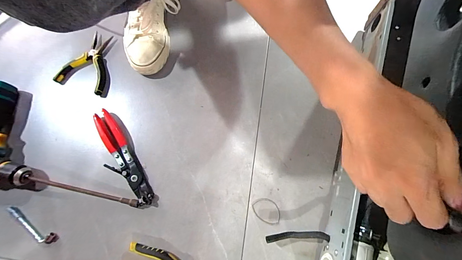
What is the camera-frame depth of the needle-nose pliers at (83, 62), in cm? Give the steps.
Edge pixels: (113, 36), (95, 94)
Actual size across the line of sight ≈ 13.6 cm
Size in pixels = sqrt((113 - 95)^2 + (94 - 36)^2) = 61 px
Focal length ≈ 220 px
Distance = focal length * actual size / size in pixels = 220 * 13.6 / 61 = 49.0 cm
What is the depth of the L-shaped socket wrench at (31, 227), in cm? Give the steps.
Edge pixels: (7, 209), (55, 241)
Actual size across the line of sight ≈ 10.4 cm
Size in pixels = sqrt((55 - 7)^2 + (241 - 209)^2) = 58 px
Distance = focal length * actual size / size in pixels = 220 * 10.4 / 58 = 39.4 cm
